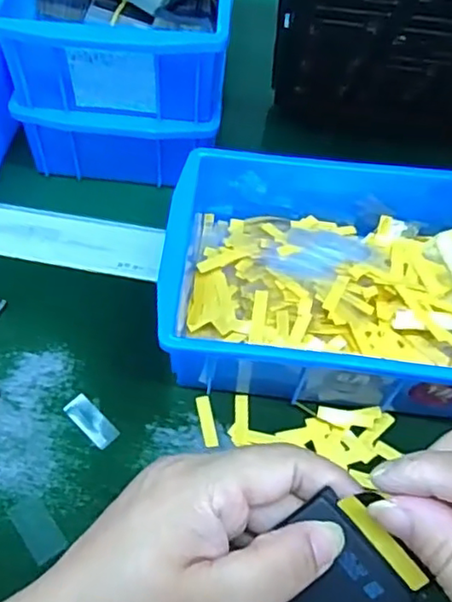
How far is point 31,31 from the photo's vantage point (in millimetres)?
332

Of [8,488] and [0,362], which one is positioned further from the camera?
[0,362]

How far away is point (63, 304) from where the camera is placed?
1.219ft

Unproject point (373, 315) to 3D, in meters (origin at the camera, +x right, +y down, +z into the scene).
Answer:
(0.083, 0.008, 0.353)

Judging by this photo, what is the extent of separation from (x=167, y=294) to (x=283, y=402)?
9.4cm

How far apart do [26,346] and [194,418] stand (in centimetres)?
11.1

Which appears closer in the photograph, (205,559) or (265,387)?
(205,559)

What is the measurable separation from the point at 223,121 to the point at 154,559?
0.476 metres

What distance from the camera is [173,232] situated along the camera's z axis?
12.93 inches

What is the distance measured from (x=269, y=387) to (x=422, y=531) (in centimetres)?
16.4

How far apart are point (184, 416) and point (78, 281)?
0.111 m

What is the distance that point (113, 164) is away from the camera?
414 mm

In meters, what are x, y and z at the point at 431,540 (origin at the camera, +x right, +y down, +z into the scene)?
(0.063, 0.074, 0.192)

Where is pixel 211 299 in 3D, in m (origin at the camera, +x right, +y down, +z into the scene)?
(-0.009, -0.001, 0.358)

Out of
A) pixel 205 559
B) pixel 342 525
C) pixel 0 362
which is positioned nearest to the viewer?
pixel 205 559

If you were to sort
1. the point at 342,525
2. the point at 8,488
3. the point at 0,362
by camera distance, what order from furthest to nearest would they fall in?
the point at 0,362 > the point at 8,488 > the point at 342,525

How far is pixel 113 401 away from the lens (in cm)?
34.1

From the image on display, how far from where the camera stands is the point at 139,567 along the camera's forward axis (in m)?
0.183

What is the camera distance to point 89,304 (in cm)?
37.1

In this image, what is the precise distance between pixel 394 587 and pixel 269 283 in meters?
0.183

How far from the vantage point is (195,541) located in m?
0.189

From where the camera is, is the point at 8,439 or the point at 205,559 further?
the point at 8,439

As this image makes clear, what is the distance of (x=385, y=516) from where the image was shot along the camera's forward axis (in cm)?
19.9
